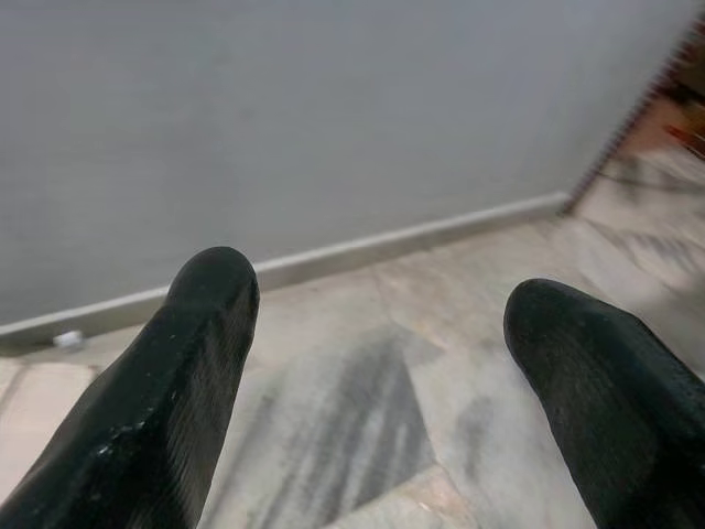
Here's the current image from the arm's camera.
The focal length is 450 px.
Measure the straight-line distance from the point at (x=578, y=401) to the point at (x=427, y=293).
a: 58.8 centimeters
b: 104.3 centimeters
-> b
Measure the straight-line distance from the point at (x=437, y=398) to the point at (x=444, y=291).
a: 63.1 centimeters
b: 28.8 centimeters
c: 13.1 centimeters
-> b
Measure the straight-line distance from the point at (x=118, y=369) to the point at (x=379, y=481).
a: 85.3 centimeters
b: 162.2 centimeters
-> a
What is the depth value of the point at (x=379, y=481)?
a: 82.2 centimeters
b: 148.6 centimeters
-> a
What's the distance to the point at (x=444, y=291) from the camera position?
a: 112.4 centimeters
b: 162.1 centimeters
c: 78.0 centimeters
-> a
